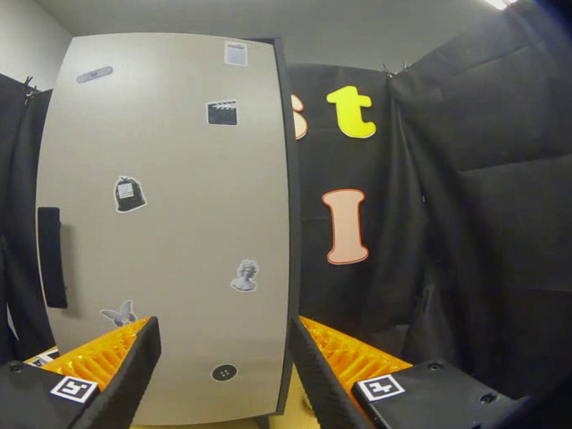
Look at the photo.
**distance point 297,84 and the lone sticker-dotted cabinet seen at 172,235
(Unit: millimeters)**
Approx. 1014 mm

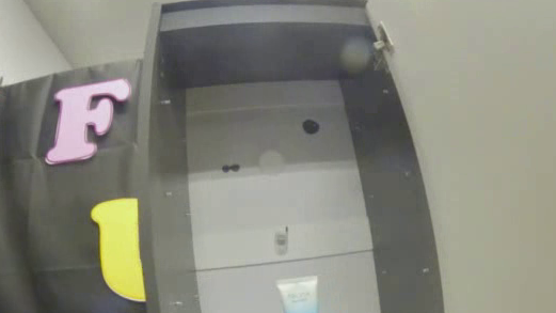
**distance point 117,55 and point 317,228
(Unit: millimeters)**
Approx. 2599 mm

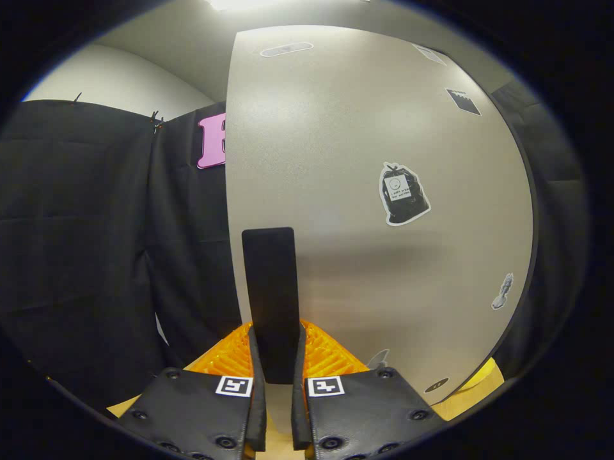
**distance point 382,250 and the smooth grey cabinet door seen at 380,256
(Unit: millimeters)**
Approx. 6 mm

